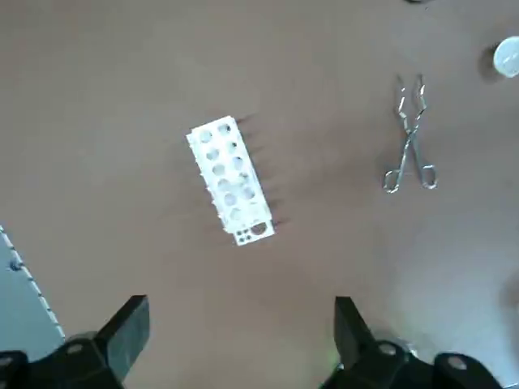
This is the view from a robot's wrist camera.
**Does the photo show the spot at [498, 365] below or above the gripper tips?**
In the photo, the spot at [498, 365] is below the gripper tips.

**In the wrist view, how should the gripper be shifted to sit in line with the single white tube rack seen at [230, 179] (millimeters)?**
I'd say 51 mm left and 34 mm up.

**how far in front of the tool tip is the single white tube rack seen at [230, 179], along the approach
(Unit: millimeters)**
Still 397 mm.

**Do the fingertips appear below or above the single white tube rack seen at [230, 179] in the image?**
The fingertips appear below the single white tube rack seen at [230, 179] in the image.

